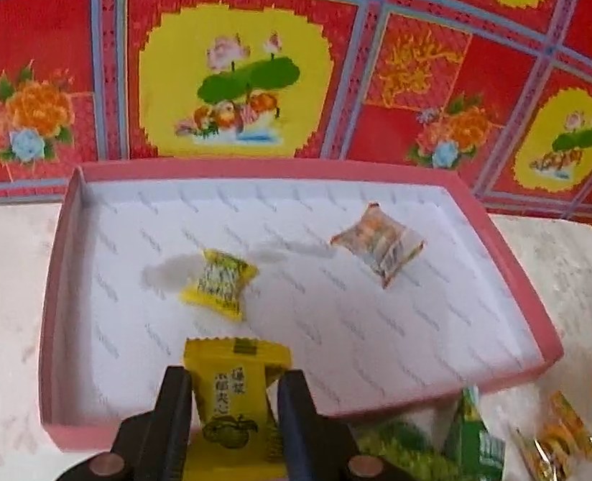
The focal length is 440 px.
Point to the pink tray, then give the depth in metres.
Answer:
(514, 280), 0.274 metres

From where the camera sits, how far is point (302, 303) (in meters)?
0.249

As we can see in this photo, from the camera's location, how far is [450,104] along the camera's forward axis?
11.48 inches

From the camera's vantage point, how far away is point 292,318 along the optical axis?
24.1cm

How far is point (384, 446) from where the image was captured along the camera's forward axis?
0.156m

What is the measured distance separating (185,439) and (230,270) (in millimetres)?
139

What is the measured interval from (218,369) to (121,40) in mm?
188

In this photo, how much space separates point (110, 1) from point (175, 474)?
0.219 metres

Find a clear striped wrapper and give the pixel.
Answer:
(378, 244)

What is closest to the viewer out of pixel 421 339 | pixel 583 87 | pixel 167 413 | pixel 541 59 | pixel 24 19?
pixel 167 413

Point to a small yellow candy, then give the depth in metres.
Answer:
[218,282], 0.224 metres

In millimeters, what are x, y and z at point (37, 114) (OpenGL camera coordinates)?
(-151, 78, -222)

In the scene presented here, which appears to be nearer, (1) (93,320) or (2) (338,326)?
(1) (93,320)

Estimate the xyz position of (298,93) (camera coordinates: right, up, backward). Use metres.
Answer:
(0.003, 0.091, -0.263)

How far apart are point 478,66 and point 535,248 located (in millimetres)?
169

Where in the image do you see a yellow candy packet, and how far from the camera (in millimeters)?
(232, 393), 112 millimeters

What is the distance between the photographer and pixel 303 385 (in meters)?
0.111

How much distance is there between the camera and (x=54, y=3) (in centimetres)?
18.0

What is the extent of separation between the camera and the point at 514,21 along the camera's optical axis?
0.809 ft

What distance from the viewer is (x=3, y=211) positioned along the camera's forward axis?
0.819 ft

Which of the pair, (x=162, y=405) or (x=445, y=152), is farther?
(x=445, y=152)
